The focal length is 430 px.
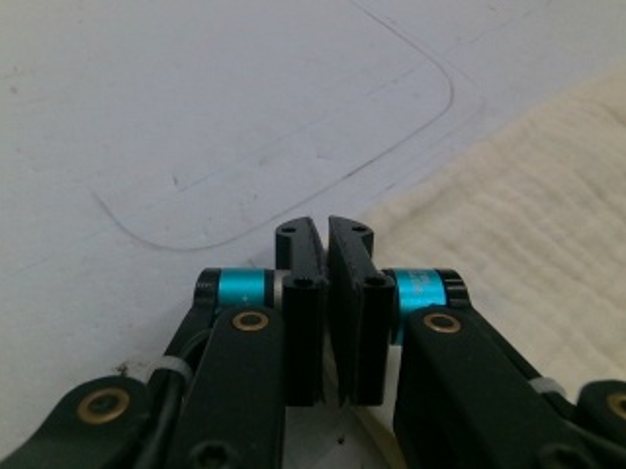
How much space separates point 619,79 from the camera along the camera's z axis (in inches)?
7.78

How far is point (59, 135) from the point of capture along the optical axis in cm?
13.3

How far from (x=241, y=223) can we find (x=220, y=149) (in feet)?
0.101

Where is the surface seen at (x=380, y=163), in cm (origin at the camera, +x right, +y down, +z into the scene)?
(2.3, -2.4, 14.8)

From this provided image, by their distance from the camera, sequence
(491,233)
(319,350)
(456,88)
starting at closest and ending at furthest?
(319,350) → (491,233) → (456,88)

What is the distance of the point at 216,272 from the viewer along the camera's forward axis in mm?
83

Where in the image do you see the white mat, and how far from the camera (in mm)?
(106, 118), 140 mm

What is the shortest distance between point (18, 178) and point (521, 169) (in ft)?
0.548

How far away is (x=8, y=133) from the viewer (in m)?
0.131

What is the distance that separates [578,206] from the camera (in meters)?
0.150

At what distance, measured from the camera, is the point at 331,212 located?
133mm

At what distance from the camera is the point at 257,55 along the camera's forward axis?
171 mm

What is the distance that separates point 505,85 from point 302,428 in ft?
0.526

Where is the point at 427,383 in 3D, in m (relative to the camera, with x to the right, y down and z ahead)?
(0.017, 0.022, 0.065)

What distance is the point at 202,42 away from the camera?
0.561 ft

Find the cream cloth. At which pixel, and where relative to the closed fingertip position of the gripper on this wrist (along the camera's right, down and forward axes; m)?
(568, 235), offset (0.081, -0.007, 0.029)

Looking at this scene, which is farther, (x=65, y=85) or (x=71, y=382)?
(x=65, y=85)

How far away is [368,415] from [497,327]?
5.0 centimetres
